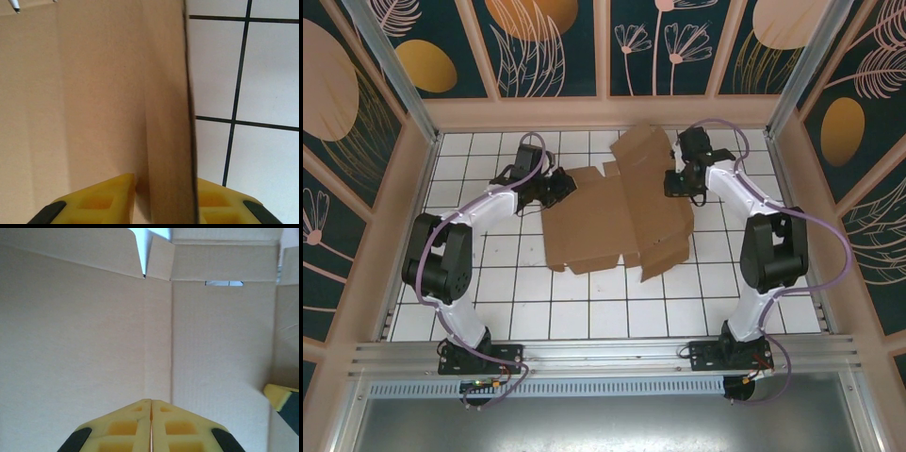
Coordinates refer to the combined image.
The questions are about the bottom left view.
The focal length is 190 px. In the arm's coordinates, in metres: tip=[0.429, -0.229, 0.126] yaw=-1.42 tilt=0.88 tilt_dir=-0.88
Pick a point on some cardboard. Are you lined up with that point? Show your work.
Cardboard: pixel (93, 344)
Spot straight below the gripper: (63, 373)
Error right in the image ≈ 0.031 m
Error up in the image ≈ 0.026 m
Image right, in the arm's axes = (cos(yaw), sin(yaw)) = (cos(-1.42), sin(-1.42)) = (0.150, -0.989)
Image up, in the arm's axes = (-sin(yaw), cos(yaw)) = (0.989, 0.150)
Move = error right × image right + error up × image up = 0.031 × (0.150, -0.989) + 0.026 × (0.989, 0.150) = (0.030, -0.027) m
Target = tip + move = (0.429, -0.229) + (0.030, -0.027) = (0.459, -0.256) m
Length of the move = √(0.030² + (-0.027)²) = 0.040 m
Lined up (within 0.02 m)? 0.040 ≥ 0.02, so no
